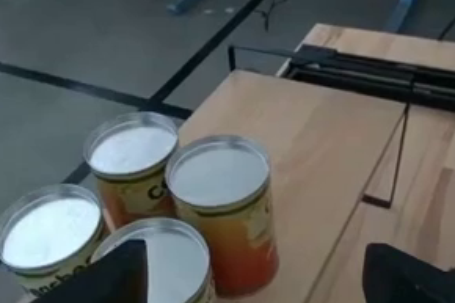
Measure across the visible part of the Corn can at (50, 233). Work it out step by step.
Actual size: about 6.4 cm
Edge pixels: (5, 264), (98, 203)
Size in the image = sqrt((98 - 5)^2 + (264 - 203)^2) = 111 px
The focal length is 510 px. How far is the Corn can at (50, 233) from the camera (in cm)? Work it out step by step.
Distance = focal length * actual size / size in the image = 510 * 6.4 / 111 = 29.4 cm
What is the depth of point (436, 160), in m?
0.65
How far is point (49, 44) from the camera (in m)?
2.81
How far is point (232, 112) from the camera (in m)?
0.53
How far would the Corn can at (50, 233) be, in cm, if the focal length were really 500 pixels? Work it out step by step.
Distance = focal length * actual size / size in the image = 500 * 6.4 / 111 = 28.8 cm
